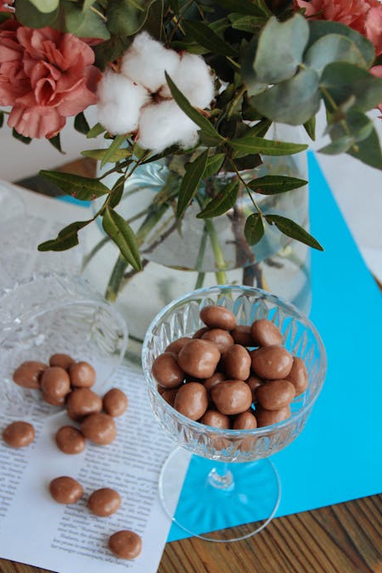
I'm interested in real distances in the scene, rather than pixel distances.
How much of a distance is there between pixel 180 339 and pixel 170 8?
0.25 meters

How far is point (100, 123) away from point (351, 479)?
0.40 metres

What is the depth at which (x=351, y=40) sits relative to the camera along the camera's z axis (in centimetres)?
31

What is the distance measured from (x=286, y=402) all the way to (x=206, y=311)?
95mm

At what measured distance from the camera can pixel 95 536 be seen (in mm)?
554

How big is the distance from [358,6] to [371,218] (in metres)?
0.57

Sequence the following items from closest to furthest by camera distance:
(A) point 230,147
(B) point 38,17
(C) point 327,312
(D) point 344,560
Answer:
(B) point 38,17
(A) point 230,147
(D) point 344,560
(C) point 327,312

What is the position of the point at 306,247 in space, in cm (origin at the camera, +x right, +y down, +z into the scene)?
(11, -4, 65)

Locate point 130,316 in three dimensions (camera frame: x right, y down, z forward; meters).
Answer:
(-0.06, 0.03, 0.64)

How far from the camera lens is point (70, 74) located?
35 cm

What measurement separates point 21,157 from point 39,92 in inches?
23.5

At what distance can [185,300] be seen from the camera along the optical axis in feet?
1.82

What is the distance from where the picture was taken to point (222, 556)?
558mm

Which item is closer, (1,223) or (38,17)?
(38,17)

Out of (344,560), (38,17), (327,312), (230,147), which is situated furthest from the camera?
(327,312)

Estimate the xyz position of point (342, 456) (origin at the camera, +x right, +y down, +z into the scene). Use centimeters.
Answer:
(14, 16, 62)

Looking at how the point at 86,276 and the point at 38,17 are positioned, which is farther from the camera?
the point at 86,276

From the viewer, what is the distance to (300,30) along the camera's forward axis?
299mm

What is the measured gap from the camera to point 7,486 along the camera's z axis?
58 cm

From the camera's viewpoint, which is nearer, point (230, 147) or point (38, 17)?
point (38, 17)

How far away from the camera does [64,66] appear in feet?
1.12

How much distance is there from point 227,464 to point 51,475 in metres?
0.16

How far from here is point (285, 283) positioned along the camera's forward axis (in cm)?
64
